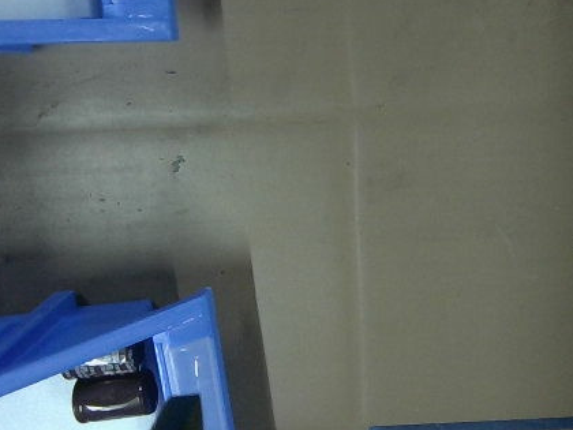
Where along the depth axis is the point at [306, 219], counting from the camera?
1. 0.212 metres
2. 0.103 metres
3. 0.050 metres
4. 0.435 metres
4. 0.435 metres
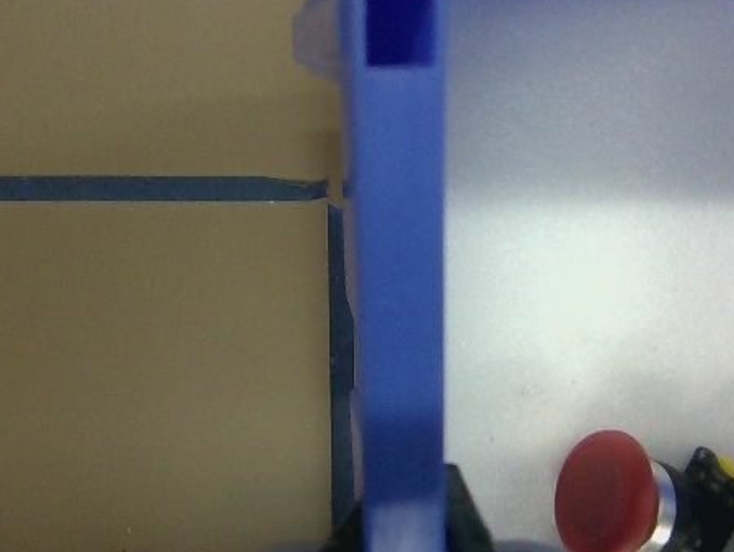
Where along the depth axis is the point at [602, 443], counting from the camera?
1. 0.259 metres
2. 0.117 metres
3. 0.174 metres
1. 0.259 metres
